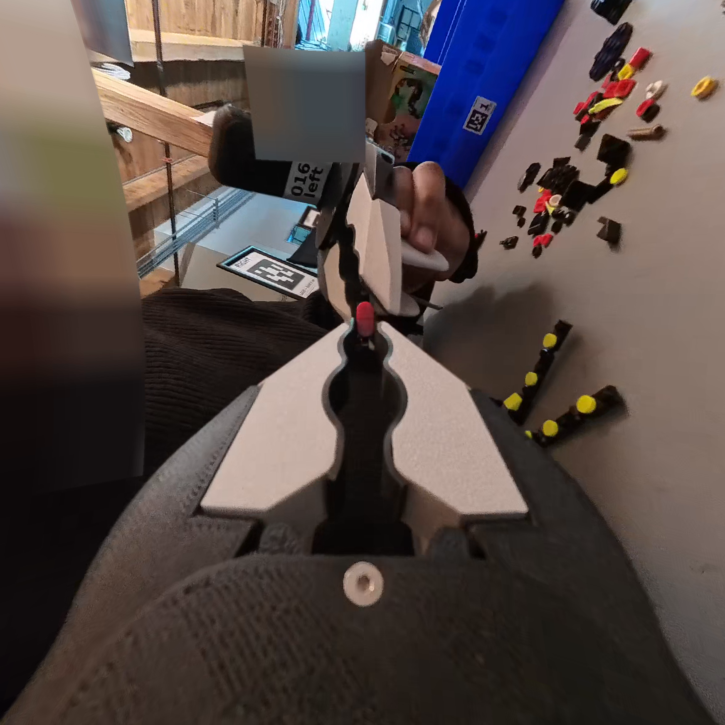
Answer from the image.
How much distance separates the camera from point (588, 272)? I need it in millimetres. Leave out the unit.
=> 186
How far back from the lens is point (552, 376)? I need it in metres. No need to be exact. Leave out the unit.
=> 0.19
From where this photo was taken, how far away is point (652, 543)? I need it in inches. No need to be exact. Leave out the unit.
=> 5
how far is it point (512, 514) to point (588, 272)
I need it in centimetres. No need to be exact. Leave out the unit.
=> 18
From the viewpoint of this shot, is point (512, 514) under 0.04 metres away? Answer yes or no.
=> no
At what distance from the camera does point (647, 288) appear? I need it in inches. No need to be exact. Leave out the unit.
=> 6
